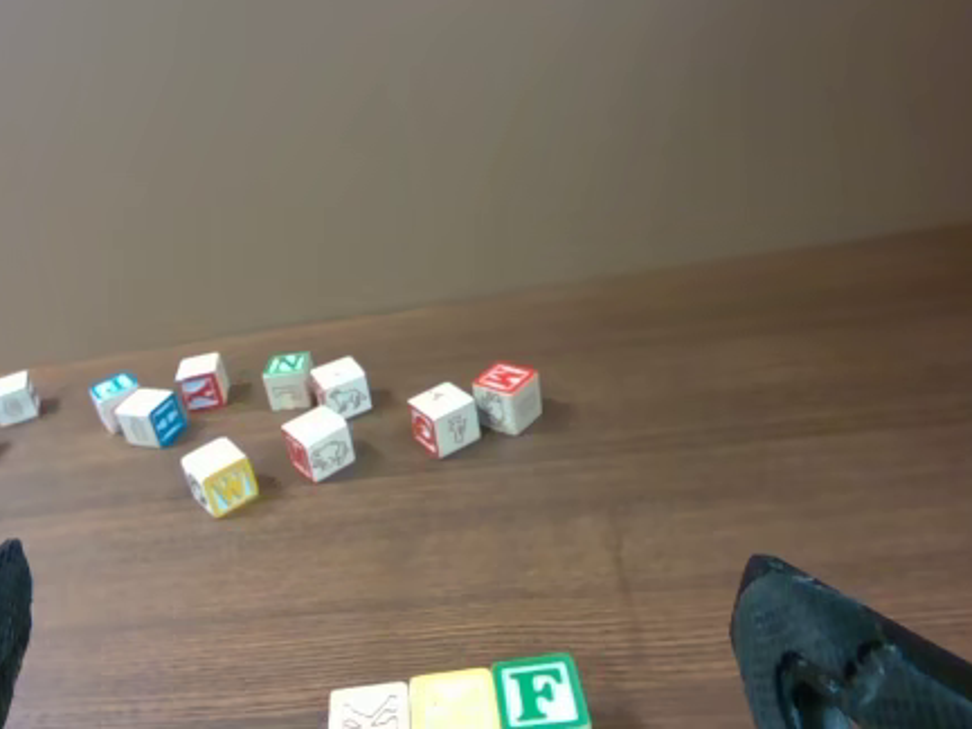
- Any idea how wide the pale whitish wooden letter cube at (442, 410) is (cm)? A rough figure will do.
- 4 cm
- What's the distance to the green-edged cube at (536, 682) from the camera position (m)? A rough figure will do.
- 0.25 m
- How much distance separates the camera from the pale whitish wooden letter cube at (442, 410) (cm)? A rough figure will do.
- 43 cm
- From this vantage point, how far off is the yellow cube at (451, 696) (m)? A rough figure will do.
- 0.26 m
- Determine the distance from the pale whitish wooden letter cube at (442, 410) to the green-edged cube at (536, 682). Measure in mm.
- 190 mm
